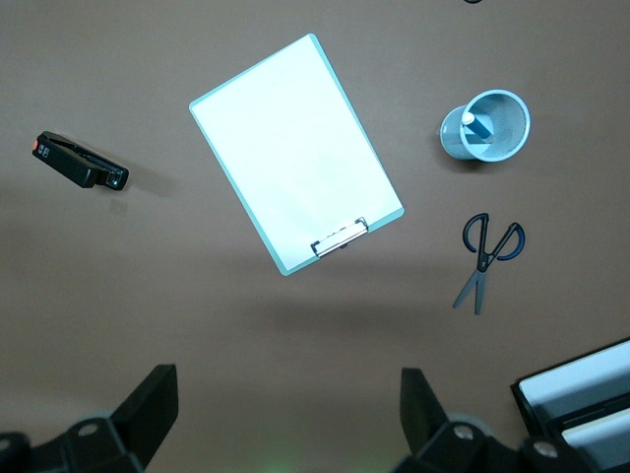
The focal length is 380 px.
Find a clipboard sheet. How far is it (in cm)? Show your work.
Pixel: (281, 127)
Edges: (250, 69), (339, 228)
Apparent size = sqrt((339 - 250)^2 + (228 - 69)^2) = 182 px
Physical size ≈ 28.1 cm
Depth = focal length * physical size / apparent size = 380 * 28.1 / 182 = 58.7 cm
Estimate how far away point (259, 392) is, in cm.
65.5
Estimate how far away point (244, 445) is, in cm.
67.0
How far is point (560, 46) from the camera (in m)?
0.56
